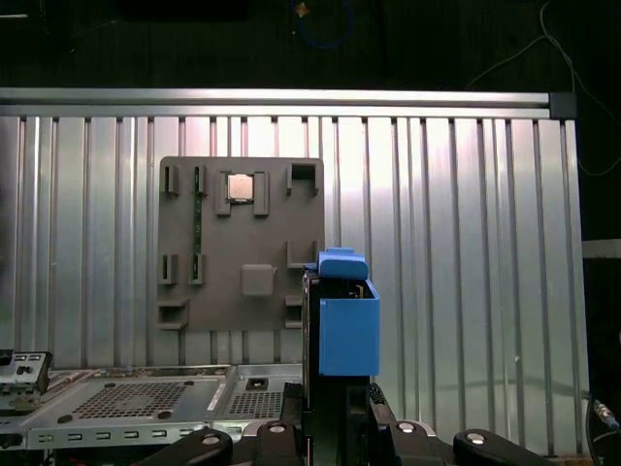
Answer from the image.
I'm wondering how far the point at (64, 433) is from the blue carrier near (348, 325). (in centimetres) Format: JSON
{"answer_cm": 30.1}

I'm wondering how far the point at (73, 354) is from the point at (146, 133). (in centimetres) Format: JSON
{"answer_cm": 29.0}

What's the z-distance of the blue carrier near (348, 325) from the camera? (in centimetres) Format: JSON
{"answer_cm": 12.3}

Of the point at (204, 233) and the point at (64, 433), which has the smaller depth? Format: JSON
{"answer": "point at (64, 433)"}

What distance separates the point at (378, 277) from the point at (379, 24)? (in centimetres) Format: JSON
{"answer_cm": 120.3}

